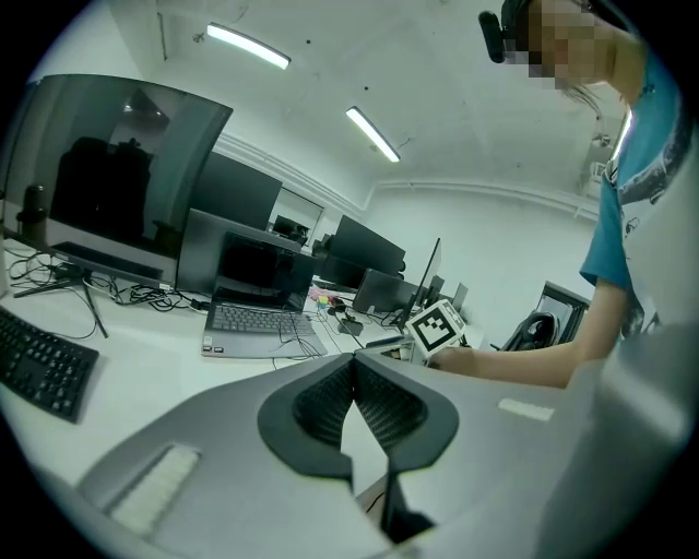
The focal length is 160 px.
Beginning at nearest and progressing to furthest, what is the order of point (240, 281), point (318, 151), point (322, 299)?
point (240, 281) < point (322, 299) < point (318, 151)

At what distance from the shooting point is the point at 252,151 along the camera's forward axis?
79.39 inches

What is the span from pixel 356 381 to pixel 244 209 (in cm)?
69.1

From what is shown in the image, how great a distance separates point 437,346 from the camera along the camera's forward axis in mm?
219

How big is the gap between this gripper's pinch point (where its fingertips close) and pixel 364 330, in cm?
61.6

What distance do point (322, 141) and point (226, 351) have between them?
362.7 cm

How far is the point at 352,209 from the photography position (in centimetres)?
358.7

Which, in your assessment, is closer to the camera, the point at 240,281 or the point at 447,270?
the point at 240,281

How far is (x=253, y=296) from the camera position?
479 mm

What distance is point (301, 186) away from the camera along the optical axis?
2908 mm

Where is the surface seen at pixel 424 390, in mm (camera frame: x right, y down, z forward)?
(32, 50, 61)

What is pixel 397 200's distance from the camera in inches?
127.63

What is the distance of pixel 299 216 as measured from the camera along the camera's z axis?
3378mm

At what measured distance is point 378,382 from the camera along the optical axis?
79 mm

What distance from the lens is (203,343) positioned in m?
0.26

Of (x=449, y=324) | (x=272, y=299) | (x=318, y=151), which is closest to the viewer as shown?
(x=449, y=324)

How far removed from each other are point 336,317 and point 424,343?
47.5 cm

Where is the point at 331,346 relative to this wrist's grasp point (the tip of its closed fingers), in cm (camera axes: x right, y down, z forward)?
(-7.0, 16.3, 37.5)

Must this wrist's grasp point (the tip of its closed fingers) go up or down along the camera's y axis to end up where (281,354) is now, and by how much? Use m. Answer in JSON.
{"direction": "down", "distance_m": 0.133}

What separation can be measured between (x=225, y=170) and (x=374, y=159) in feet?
11.40

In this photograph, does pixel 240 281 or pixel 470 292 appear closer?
pixel 240 281

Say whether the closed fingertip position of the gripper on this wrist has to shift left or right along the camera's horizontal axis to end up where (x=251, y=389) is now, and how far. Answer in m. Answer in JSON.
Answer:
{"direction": "left", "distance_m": 0.052}

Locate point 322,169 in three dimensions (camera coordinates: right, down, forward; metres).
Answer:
(-0.556, -2.073, 2.837)

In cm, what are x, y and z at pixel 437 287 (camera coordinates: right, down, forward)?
(109.0, 13.9, 195.5)

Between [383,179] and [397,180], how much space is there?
1.261ft

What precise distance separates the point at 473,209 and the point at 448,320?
9.708ft

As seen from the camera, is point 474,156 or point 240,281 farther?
point 474,156
